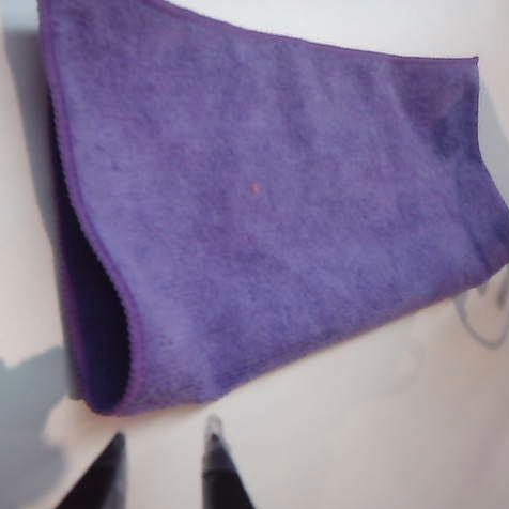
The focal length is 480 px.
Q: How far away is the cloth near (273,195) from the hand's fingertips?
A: 14.9 centimeters
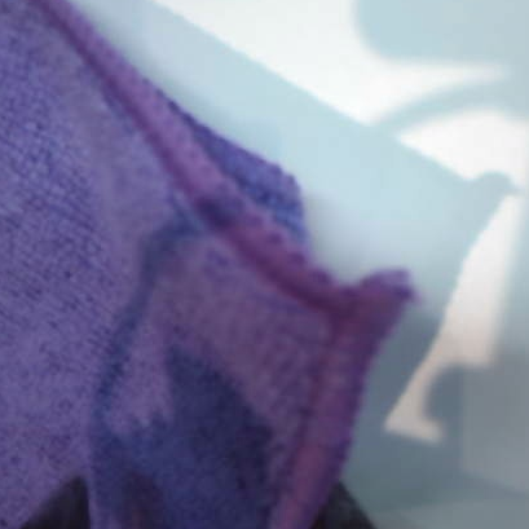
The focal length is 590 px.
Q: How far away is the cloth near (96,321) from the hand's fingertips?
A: 3.7 centimeters
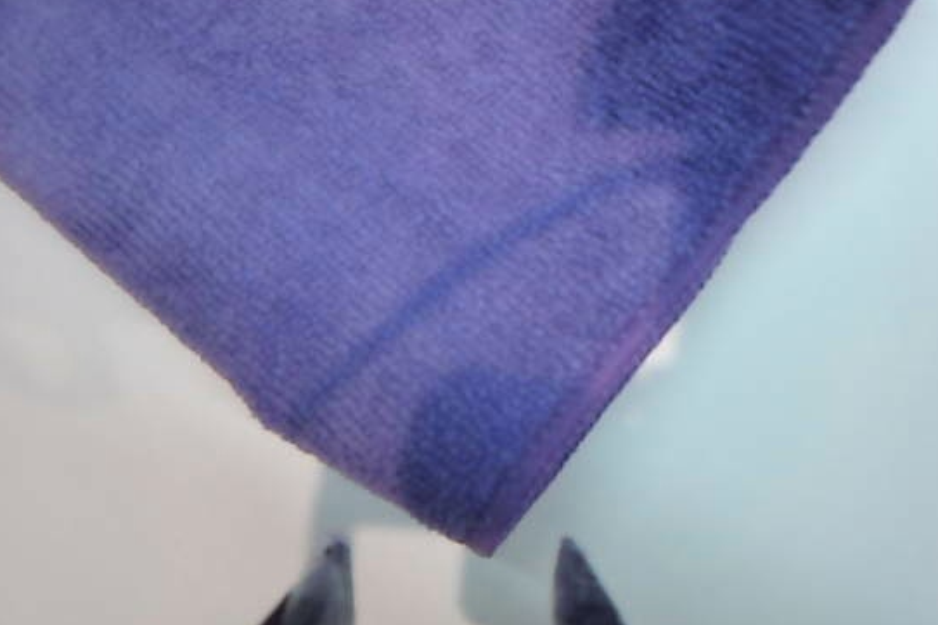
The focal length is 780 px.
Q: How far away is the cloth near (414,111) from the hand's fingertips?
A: 8.8 centimeters
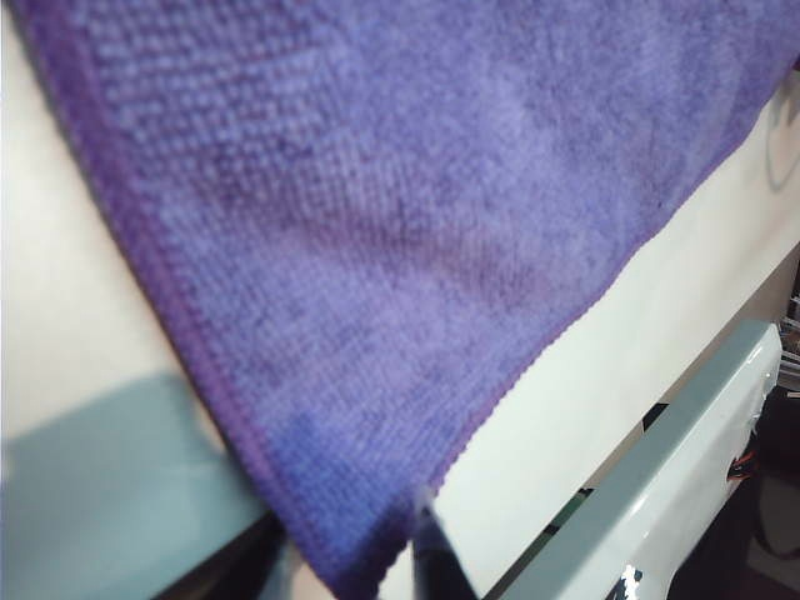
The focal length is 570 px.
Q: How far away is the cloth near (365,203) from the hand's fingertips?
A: 5.4 centimeters
